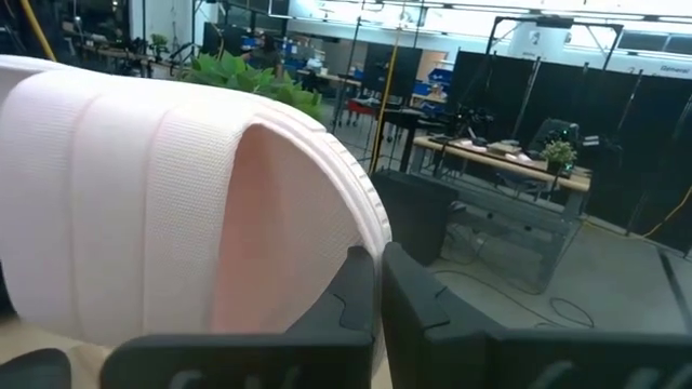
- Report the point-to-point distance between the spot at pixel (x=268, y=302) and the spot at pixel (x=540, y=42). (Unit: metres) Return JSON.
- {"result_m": 4.70}
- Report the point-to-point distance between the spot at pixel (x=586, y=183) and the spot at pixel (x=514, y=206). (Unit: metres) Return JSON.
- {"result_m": 0.53}
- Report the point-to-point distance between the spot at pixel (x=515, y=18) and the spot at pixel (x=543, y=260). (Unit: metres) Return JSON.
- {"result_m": 2.69}
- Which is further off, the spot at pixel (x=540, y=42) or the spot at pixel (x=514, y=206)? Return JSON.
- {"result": "spot at pixel (x=540, y=42)"}
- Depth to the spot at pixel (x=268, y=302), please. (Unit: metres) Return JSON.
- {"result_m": 0.14}
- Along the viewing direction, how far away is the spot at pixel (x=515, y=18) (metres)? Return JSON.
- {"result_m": 3.77}
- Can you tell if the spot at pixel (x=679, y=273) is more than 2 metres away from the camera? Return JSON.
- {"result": true}
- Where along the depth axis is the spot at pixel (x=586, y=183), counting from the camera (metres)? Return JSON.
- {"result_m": 2.30}
